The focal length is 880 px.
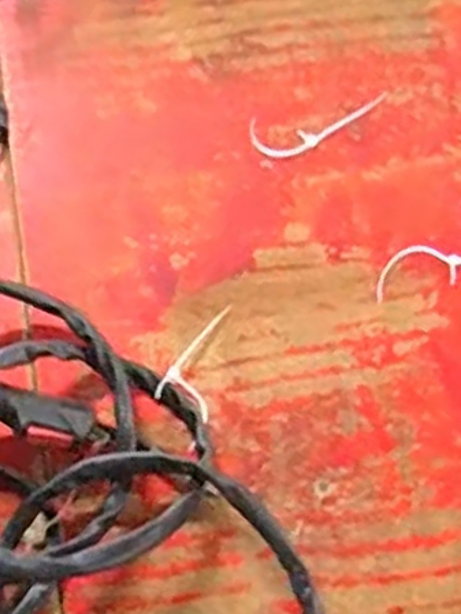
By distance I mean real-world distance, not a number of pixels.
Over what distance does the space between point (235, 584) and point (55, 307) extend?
0.898ft

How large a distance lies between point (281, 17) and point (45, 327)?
0.38 metres

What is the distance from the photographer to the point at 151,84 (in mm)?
860

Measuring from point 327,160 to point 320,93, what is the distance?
7.0cm

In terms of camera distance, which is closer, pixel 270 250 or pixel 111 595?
pixel 111 595

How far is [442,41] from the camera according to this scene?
2.896 ft

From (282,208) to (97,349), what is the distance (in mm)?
218

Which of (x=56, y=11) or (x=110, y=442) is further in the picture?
(x=56, y=11)

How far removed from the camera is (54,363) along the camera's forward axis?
2.467ft

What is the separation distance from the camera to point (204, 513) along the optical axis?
72.5 centimetres

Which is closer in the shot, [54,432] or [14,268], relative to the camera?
[54,432]

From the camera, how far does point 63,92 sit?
2.792 feet

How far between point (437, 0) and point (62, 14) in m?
0.37

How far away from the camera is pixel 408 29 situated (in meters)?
0.89

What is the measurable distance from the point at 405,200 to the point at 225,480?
12.68 inches

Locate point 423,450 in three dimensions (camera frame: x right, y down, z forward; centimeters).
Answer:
(16.4, 12.3, 74.9)

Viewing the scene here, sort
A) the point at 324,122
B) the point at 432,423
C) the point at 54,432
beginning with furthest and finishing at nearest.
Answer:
the point at 324,122, the point at 432,423, the point at 54,432

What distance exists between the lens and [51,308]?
0.73 m

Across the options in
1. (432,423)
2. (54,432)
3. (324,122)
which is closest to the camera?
(54,432)

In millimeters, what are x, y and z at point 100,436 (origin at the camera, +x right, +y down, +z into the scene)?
(-107, 107, 710)

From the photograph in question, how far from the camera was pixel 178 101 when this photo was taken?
85.4 centimetres

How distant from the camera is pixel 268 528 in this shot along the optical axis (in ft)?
2.19

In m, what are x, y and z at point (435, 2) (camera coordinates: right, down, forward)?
(0.199, -0.296, 0.895)
